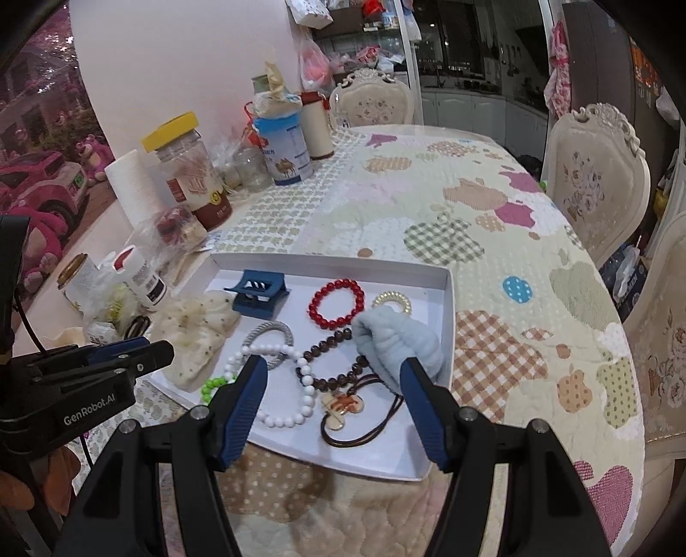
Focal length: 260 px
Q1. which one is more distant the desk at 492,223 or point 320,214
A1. Point 320,214.

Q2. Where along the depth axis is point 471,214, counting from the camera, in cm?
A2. 36.6 cm.

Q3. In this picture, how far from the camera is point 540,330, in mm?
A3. 214 mm.

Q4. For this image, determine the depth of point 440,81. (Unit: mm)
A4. 2296 mm.

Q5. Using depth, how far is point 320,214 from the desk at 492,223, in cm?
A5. 29.0 cm.

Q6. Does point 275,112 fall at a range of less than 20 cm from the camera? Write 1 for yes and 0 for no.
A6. 0

